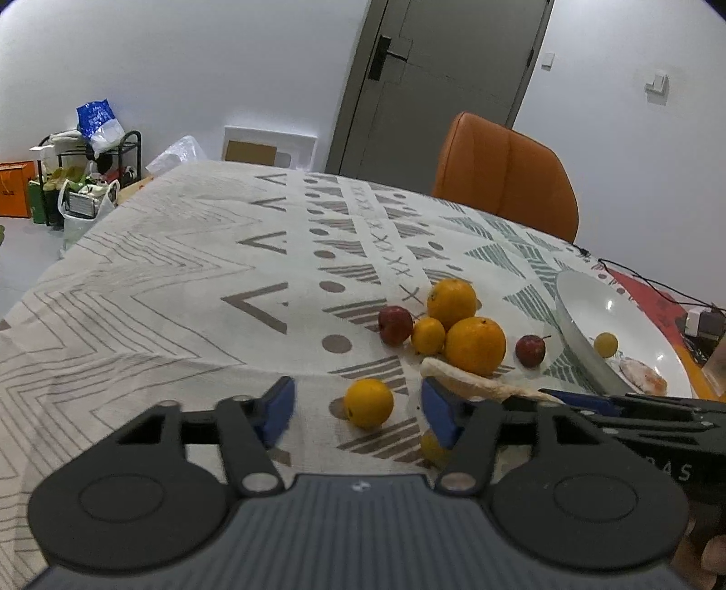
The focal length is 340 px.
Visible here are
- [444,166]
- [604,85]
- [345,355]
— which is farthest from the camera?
[604,85]

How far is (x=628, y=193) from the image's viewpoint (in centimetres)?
84.7

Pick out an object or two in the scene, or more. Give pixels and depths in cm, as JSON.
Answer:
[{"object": "small orange", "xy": [369, 402], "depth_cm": 15.6}]

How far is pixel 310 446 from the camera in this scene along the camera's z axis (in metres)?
0.150

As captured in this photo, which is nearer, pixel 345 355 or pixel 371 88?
pixel 345 355

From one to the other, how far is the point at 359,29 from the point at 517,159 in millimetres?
1056

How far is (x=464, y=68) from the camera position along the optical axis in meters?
1.311

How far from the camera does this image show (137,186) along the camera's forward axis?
1312mm

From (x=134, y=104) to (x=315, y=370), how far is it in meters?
1.834

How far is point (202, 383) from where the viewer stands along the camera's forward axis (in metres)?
0.157

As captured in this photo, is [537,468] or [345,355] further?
[345,355]

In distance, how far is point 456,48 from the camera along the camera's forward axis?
124.3 centimetres

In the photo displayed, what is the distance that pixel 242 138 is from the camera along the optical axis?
1.408 metres

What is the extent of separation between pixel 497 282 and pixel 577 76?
1.449 m

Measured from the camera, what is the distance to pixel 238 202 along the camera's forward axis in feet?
1.072

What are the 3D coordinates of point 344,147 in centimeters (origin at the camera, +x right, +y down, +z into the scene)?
(-7.7, -76.4, 153.3)

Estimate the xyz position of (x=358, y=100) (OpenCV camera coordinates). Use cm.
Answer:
(-1.0, -96.0, 139.1)

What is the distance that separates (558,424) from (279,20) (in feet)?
5.617
